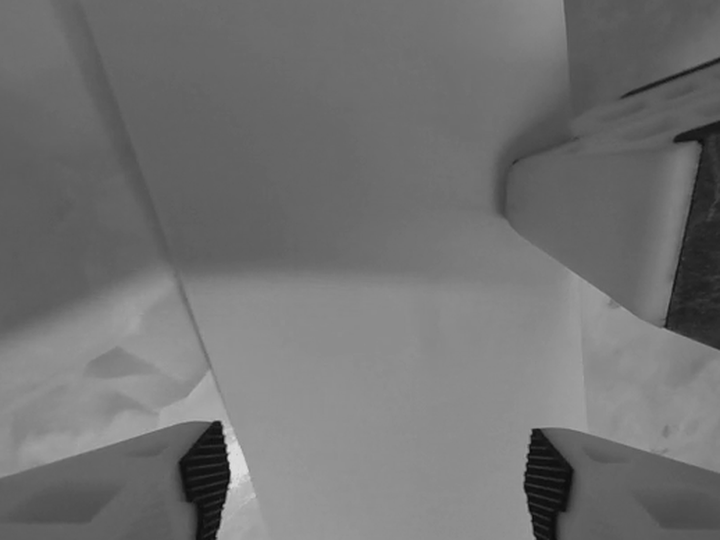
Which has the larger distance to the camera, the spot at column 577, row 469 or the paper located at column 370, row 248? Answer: the paper located at column 370, row 248
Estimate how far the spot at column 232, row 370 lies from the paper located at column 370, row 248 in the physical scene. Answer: ~4.9 cm
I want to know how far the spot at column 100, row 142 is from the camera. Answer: ~12.6 cm
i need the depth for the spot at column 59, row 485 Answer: ~7.2 cm
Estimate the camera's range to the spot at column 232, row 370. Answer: ~14.5 cm
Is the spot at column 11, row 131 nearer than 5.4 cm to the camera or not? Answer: no
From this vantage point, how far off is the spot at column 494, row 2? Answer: ~11.4 cm
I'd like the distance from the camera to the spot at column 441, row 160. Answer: ~12.6 cm
